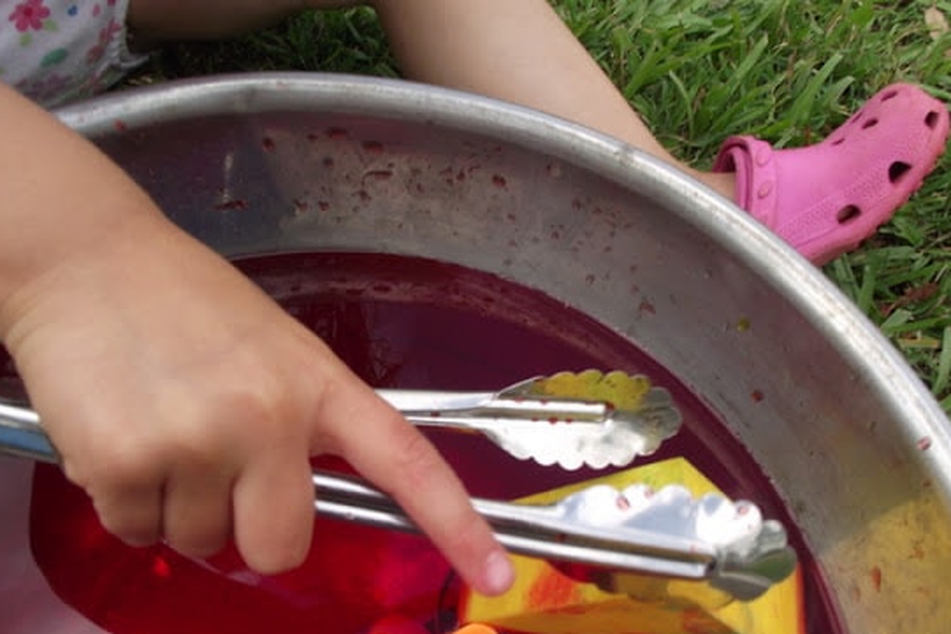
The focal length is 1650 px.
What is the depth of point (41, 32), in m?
0.597
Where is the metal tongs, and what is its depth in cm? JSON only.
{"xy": [519, 525], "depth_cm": 46.3}
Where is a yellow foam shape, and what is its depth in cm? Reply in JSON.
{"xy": [651, 603], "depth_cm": 50.2}
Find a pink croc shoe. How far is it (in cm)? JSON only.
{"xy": [841, 172], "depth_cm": 65.8}
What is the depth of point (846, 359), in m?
0.515
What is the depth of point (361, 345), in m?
0.602
